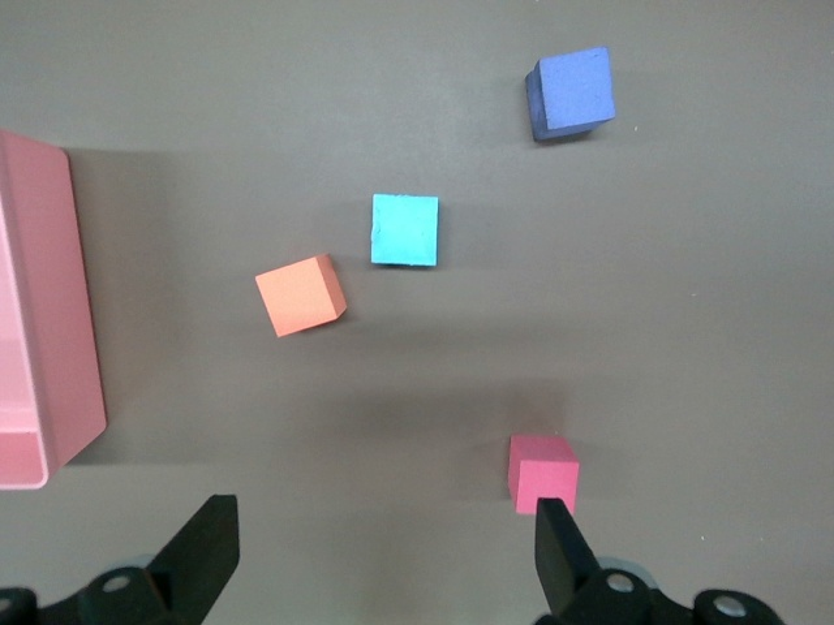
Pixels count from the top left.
> After turning this image 90 degrees to the right, is the blue block at (x=568, y=85) in the top or bottom half?
bottom
> If a rail moved the gripper sideways until it reached the orange block at (x=302, y=293), would it carry the gripper left or right in the camera image?
left
> Which way would a fan aimed from the blue block at (x=568, y=85) at the orange block at (x=302, y=293) push the air, left or right as seen by the camera?
left
